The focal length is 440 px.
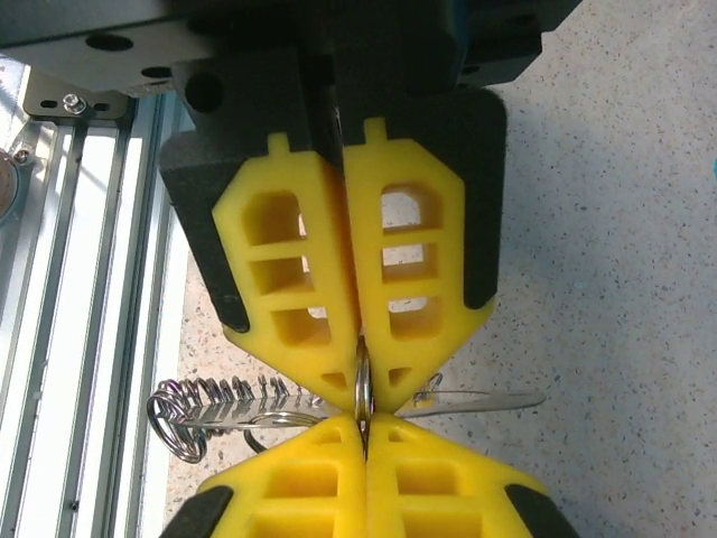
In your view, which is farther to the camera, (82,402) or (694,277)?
(694,277)

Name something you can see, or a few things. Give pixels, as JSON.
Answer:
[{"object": "keyring", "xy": [363, 387]}]

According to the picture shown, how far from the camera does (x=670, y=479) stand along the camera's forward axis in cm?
29.2

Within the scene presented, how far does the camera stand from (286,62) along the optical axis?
0.069 metres

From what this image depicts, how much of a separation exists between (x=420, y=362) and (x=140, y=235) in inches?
10.51

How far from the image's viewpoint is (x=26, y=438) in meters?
0.254

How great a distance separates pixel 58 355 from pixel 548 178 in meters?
0.368

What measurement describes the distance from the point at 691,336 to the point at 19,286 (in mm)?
469

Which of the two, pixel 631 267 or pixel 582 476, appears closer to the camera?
pixel 582 476

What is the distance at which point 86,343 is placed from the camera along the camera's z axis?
0.273 meters

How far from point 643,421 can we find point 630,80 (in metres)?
0.292

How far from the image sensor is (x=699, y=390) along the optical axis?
313 millimetres

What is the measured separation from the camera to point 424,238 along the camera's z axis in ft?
0.252

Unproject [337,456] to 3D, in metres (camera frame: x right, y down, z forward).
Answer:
(-0.004, 0.030, 0.072)

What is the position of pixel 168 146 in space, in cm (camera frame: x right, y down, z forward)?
(-3.2, -2.1, 7.3)

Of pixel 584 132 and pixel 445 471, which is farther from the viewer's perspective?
pixel 584 132

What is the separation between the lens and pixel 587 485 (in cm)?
28.5

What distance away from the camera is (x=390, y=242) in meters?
0.077
